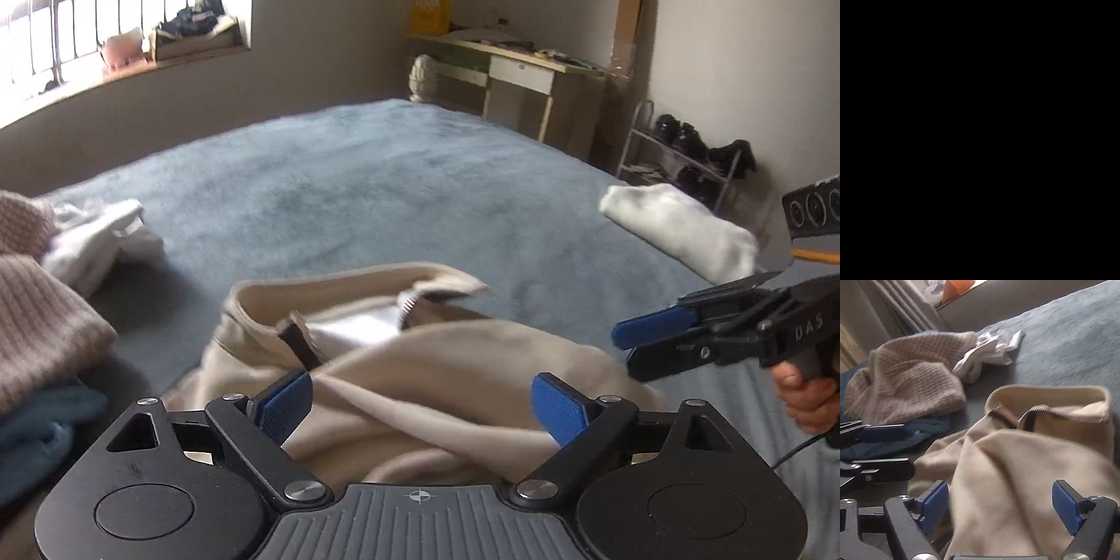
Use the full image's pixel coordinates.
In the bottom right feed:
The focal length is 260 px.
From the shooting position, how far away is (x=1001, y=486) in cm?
22.7

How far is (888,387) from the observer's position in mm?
634

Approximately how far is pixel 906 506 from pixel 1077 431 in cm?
21.5

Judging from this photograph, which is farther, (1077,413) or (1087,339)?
(1087,339)

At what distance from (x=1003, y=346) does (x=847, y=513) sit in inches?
23.75

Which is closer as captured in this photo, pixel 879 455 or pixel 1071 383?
pixel 1071 383

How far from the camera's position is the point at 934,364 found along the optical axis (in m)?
0.632

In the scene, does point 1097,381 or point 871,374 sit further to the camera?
point 871,374

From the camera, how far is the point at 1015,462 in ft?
0.742

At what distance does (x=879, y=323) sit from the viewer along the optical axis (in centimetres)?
167.5

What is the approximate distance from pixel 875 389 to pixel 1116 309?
2.044 feet

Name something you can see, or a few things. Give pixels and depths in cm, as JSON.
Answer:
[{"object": "loose white cloth", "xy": [989, 352], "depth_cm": 59.5}, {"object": "pink knit sweater", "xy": [906, 380], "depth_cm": 62.9}]

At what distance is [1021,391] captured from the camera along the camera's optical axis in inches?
16.29

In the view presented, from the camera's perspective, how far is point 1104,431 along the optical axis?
0.248m

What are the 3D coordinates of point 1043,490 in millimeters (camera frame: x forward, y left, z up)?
(210, -53, -60)

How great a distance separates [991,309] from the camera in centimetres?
161.8

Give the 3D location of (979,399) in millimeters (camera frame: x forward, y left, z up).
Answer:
(579, 1, 46)
